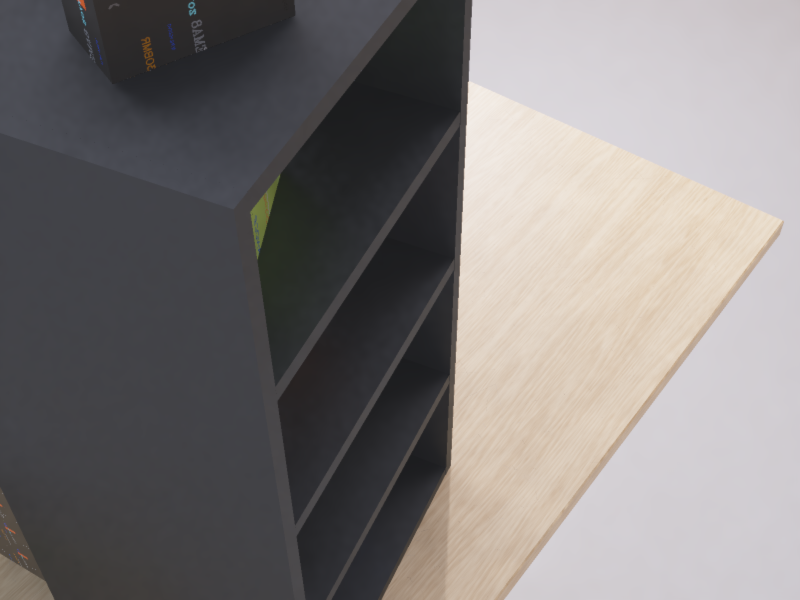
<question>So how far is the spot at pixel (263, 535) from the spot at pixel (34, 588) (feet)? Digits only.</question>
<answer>1.6</answer>
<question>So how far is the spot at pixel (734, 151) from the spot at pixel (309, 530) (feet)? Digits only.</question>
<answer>6.5</answer>
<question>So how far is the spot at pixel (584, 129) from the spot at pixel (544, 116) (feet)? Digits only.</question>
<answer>3.5</answer>
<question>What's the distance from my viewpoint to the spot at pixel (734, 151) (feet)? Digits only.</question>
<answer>9.0</answer>
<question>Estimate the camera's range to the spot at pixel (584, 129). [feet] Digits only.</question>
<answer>9.2</answer>
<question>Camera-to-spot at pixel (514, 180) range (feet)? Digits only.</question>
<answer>5.5</answer>
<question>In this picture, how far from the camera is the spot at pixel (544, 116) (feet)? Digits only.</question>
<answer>5.8</answer>
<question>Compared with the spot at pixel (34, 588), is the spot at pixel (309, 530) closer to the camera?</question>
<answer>Yes.</answer>
